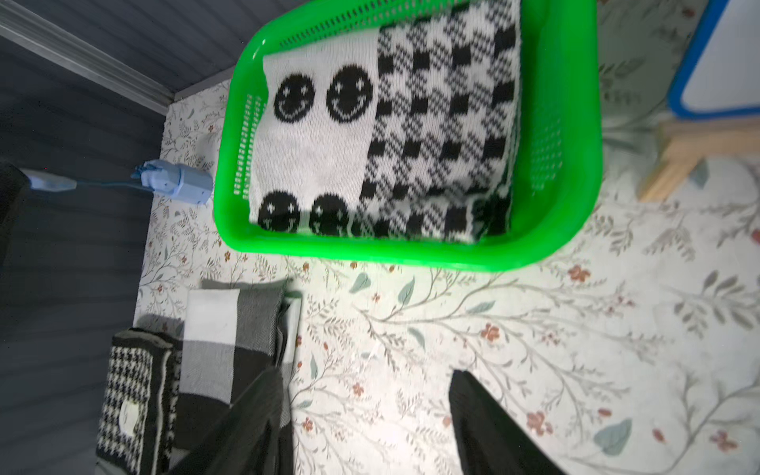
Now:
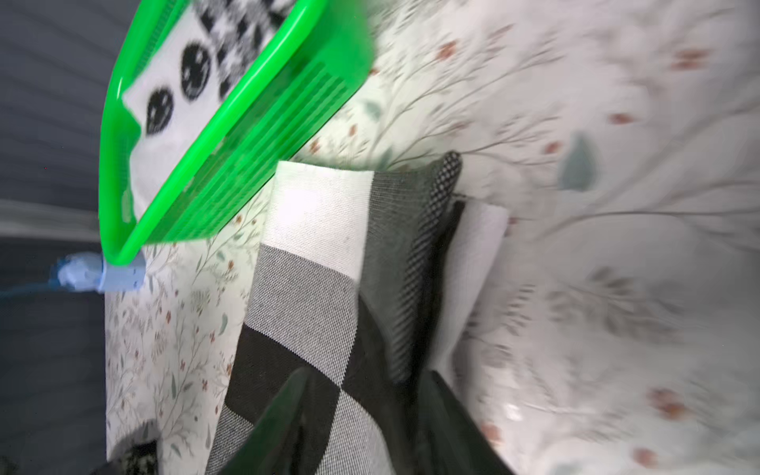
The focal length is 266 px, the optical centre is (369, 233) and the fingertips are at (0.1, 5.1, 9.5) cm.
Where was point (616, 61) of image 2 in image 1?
[686, 404]
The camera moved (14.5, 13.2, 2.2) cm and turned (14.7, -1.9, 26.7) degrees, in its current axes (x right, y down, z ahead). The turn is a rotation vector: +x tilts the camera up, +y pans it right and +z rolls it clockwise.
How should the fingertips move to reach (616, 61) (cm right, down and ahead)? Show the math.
Same point in image 1: (686, 404)
Lens distortion: small, but non-square pixels can throw off triangulation
Depth ≈ 14.9 cm
Right of the camera ≈ 13.9 cm
Down from the camera ≈ -9.0 cm
From the fingertips = (right, down, depth) - fingertips = (13.9, -9.0, 14.9) - (0.1, 5.1, 9.5) = (13.8, -14.1, 5.4) cm
Between the fingers? no
